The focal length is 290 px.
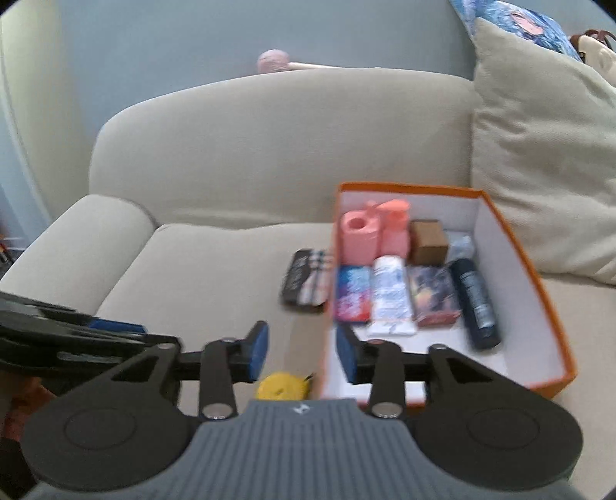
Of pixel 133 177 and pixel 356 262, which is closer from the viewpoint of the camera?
pixel 356 262

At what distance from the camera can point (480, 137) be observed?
0.40m

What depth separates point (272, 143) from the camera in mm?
488

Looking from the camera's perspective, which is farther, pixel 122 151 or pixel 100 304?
pixel 122 151

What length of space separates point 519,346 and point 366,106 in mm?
433

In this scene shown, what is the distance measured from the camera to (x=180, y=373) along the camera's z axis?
0.284 feet

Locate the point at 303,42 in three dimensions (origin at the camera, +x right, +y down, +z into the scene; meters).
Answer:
(-0.004, -0.499, 0.516)

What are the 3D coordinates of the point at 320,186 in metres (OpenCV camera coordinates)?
(0.026, -0.137, 0.511)

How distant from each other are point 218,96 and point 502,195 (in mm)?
537

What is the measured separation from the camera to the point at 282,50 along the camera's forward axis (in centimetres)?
53.2

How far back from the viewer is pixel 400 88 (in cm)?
41.8

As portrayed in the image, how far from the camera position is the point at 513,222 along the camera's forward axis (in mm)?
376

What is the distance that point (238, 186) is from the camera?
53.5cm

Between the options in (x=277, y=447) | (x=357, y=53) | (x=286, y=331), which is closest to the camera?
(x=277, y=447)

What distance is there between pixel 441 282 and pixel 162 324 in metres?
0.39

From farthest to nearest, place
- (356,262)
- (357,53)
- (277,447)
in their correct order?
(357,53)
(356,262)
(277,447)

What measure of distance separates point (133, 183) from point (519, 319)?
765 millimetres

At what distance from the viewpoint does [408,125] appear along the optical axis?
1.441 ft

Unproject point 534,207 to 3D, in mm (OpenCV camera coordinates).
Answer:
(366, -87, 347)

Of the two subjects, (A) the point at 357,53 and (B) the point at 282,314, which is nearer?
(B) the point at 282,314

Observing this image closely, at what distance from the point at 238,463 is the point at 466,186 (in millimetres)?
546

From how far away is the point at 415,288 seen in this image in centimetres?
36.1

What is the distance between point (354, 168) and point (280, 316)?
0.957 ft
